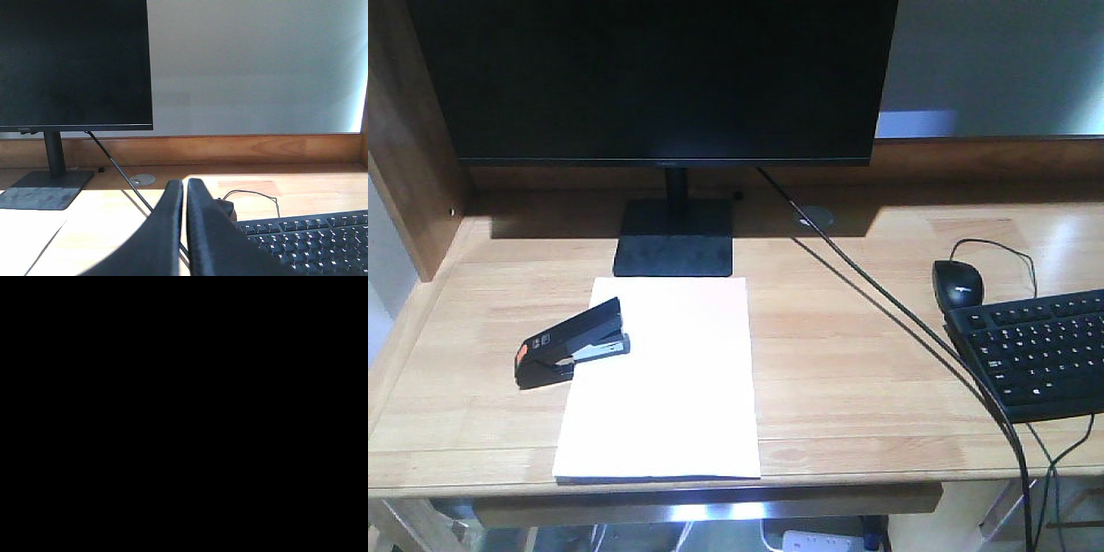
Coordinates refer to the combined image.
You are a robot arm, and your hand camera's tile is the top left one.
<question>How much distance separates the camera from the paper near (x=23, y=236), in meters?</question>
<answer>Depth: 0.50 m.</answer>
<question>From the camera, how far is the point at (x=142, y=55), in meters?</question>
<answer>Around 0.55 m.</answer>
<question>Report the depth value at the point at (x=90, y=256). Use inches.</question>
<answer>It's about 18 in away.</answer>
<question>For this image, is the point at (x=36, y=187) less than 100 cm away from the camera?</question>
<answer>yes</answer>
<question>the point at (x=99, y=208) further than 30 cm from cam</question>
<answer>yes</answer>
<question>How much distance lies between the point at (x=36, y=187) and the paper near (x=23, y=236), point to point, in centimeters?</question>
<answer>About 18 cm.</answer>
